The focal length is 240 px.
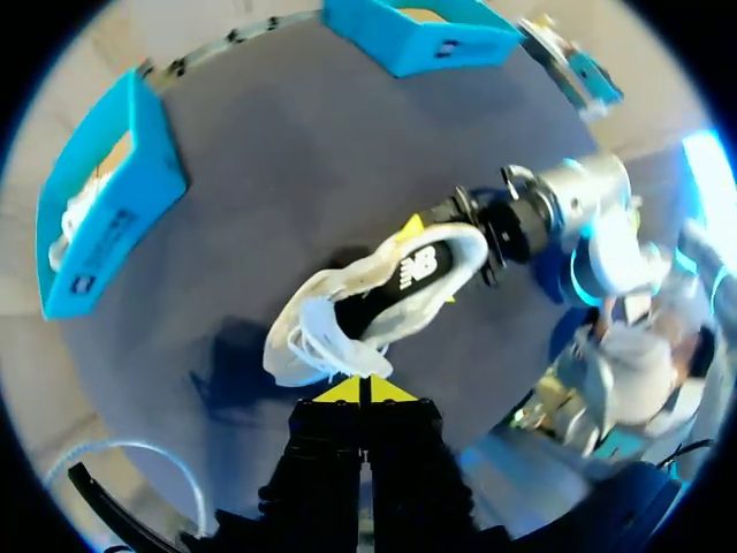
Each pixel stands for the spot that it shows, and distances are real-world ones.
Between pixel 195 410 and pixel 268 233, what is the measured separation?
31.8 centimetres

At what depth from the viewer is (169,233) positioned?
11.14 inches

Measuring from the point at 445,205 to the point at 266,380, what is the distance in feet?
1.090

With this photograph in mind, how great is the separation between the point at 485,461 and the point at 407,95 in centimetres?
92.5

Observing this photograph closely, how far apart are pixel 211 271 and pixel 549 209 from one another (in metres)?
0.449

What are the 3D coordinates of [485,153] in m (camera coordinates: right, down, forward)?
(0.213, -0.230, 0.357)

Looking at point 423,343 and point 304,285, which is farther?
point 423,343

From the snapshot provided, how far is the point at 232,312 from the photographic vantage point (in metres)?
0.300

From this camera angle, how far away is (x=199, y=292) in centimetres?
29.2

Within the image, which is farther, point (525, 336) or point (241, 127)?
point (525, 336)

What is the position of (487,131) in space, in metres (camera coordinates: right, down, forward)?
(0.231, -0.287, 0.360)

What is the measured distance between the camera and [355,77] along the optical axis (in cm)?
32.4

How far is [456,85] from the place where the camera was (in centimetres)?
35.3

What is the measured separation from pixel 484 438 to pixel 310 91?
0.993 m

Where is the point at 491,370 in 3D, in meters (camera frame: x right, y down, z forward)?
(0.210, 0.150, 0.355)

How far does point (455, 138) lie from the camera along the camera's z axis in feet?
1.144

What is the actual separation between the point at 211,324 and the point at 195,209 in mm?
174

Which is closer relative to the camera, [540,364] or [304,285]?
[304,285]

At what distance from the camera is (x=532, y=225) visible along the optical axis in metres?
0.196

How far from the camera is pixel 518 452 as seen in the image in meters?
0.468

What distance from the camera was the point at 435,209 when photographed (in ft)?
0.887
